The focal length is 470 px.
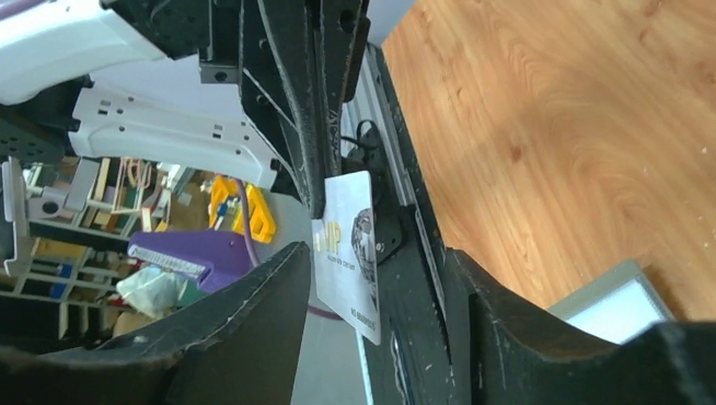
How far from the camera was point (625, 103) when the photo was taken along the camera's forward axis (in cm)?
35.5

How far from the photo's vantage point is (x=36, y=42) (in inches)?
13.60

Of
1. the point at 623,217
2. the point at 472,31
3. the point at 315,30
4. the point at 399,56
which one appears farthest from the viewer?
the point at 399,56

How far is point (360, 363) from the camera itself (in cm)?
54.4

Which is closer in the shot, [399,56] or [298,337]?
[298,337]

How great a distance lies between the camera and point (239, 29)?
0.224 metres

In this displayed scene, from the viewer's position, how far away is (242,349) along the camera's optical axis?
0.087 meters

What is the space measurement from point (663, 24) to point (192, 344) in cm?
41.1

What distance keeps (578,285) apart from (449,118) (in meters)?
0.254

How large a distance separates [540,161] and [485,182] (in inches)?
2.50

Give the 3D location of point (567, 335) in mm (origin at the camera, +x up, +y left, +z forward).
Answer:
(-22, -34, 74)

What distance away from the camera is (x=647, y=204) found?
1.053 ft

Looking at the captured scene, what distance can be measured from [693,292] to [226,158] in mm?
422

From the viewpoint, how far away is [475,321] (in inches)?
3.49

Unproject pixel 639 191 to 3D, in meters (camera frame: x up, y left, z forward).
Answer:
(0.008, -0.207, 0.328)

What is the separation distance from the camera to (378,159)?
627 millimetres

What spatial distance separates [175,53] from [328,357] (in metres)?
0.417

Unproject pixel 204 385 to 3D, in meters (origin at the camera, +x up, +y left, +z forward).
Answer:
(-0.027, 0.022, 0.070)

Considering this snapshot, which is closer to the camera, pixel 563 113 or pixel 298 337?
pixel 298 337

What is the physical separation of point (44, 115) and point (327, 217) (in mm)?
370

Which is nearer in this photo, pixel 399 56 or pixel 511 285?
pixel 511 285

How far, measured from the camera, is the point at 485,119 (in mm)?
485

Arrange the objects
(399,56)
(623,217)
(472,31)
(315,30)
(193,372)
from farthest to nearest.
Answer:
(399,56) → (472,31) → (623,217) → (315,30) → (193,372)
